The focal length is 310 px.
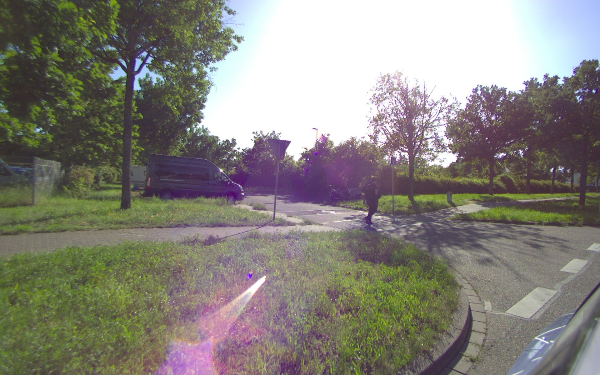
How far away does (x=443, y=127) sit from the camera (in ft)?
76.1

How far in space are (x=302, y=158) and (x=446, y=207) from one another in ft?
65.7

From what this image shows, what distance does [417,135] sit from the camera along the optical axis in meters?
21.5

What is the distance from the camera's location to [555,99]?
20094mm

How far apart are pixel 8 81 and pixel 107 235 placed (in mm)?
4171

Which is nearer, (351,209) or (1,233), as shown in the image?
(1,233)

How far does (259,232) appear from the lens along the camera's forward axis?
8.21 metres

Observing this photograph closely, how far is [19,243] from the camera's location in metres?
5.55

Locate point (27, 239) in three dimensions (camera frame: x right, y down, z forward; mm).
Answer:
(-5044, 997, 5826)

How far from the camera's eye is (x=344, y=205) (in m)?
20.7

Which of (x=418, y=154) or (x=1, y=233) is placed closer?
(x=1, y=233)

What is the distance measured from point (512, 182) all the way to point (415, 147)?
3458 centimetres

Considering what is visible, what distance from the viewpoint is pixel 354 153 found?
104 feet

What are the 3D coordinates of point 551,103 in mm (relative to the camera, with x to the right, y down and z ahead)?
(16678, -5068, 20221)

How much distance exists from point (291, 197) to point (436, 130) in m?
13.0

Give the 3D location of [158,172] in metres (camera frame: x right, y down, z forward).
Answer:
(-7.65, -0.61, 17.32)

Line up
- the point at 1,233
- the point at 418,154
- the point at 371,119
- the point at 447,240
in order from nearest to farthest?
the point at 1,233 < the point at 447,240 < the point at 371,119 < the point at 418,154

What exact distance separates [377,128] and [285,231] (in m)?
15.1

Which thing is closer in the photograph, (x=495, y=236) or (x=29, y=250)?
(x=29, y=250)

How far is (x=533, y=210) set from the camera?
14915mm

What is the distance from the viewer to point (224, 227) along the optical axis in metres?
8.80

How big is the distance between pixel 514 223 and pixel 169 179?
659 inches

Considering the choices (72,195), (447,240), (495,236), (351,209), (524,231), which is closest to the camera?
(447,240)
